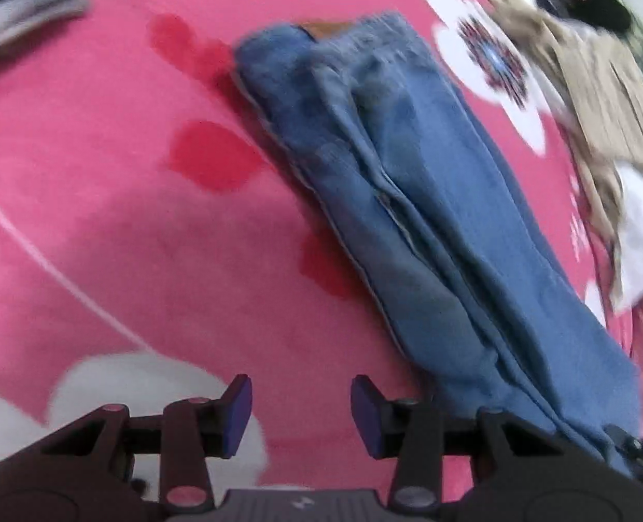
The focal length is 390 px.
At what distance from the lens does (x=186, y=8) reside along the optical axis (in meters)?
0.190

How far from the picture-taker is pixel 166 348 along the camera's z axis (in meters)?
0.153

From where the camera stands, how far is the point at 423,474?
0.206ft

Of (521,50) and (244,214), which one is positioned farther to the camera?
(521,50)

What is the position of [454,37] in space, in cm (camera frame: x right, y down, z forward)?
(14.6, -24.5, 34.7)

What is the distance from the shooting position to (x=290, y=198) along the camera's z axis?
0.200 metres

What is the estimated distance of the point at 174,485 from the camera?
0.188 ft

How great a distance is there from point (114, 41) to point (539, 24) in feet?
1.658

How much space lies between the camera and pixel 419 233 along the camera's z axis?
0.642 feet

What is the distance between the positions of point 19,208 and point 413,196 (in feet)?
0.640

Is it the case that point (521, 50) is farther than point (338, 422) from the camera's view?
Yes

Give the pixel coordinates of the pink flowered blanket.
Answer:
(90, 224)

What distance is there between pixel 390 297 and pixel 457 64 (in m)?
0.277

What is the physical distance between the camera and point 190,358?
0.515 ft

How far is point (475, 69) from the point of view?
1.149 ft

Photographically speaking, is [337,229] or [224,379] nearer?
[224,379]

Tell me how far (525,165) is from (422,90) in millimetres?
188

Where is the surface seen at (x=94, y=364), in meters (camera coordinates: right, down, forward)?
(-0.094, 0.042, 0.134)
